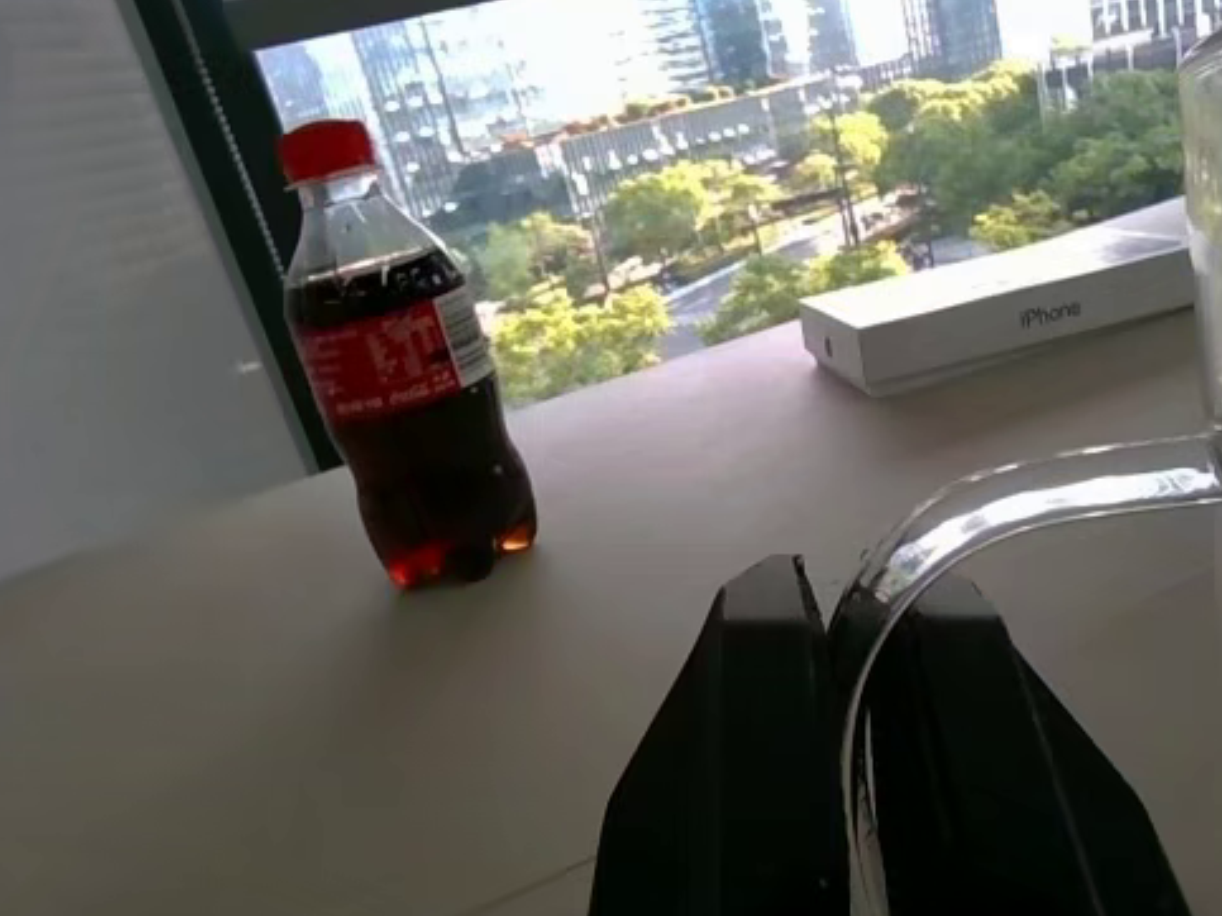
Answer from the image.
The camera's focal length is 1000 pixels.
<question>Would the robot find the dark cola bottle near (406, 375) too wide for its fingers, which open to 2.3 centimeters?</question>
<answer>yes</answer>
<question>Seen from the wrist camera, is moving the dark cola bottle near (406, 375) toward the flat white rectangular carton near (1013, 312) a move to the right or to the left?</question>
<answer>right</answer>
